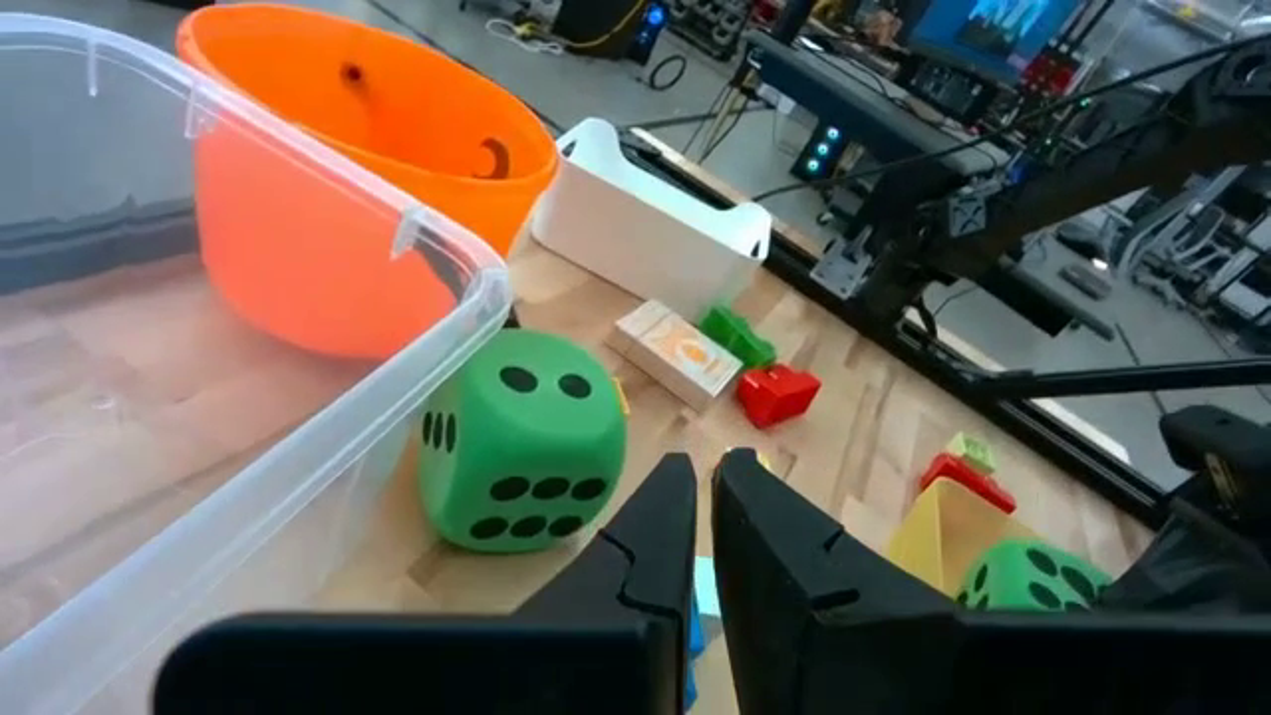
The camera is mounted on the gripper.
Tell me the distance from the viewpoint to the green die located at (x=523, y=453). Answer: 266 mm.
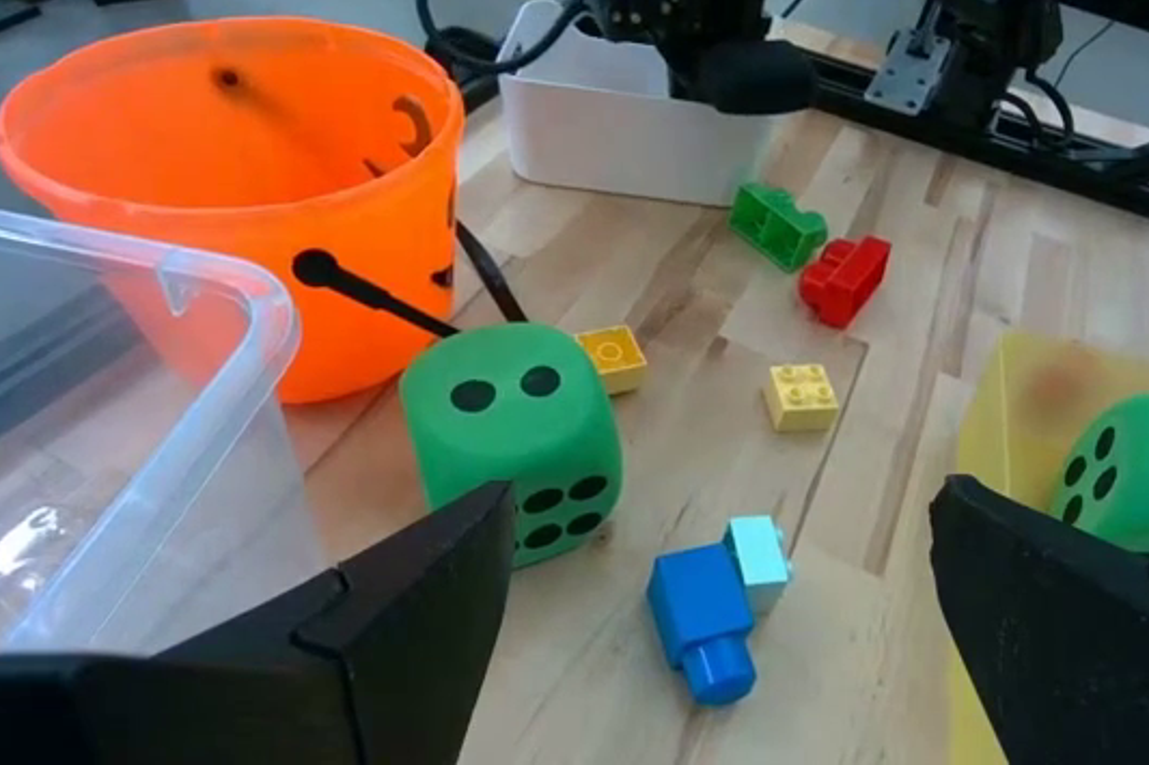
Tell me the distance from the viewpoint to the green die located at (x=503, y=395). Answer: 278 mm.
